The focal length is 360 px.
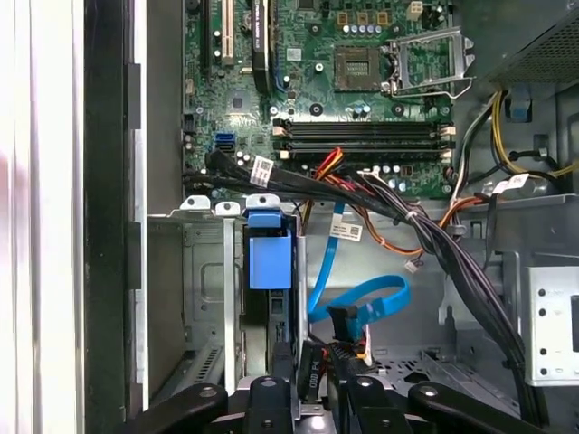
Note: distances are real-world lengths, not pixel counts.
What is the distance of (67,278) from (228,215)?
0.24m

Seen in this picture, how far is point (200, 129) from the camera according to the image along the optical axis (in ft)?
1.06

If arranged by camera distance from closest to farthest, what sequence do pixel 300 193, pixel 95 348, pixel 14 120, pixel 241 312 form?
1. pixel 95 348
2. pixel 241 312
3. pixel 300 193
4. pixel 14 120

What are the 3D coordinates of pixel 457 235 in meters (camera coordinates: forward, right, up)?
(0.302, 0.143, -0.012)

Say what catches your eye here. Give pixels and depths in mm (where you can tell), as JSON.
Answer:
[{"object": "disk", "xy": [270, 257], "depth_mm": 184}, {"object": "black plug", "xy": [307, 376]}]

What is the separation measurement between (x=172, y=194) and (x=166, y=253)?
0.151 feet

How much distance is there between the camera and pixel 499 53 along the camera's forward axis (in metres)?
0.27

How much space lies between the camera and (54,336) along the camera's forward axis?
338mm

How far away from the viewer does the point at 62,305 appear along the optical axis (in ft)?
1.11

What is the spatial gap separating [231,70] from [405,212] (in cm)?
20.1

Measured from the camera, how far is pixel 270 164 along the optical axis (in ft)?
0.81

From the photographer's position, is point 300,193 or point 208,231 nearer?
point 300,193

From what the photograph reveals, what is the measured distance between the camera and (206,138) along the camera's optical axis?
1.065 ft

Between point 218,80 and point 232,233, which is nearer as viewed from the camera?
point 232,233

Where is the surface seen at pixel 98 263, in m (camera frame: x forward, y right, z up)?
(0.164, -0.087, -0.020)

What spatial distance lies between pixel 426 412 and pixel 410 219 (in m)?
0.17

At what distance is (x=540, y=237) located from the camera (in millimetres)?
220

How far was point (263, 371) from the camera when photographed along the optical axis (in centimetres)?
18.7
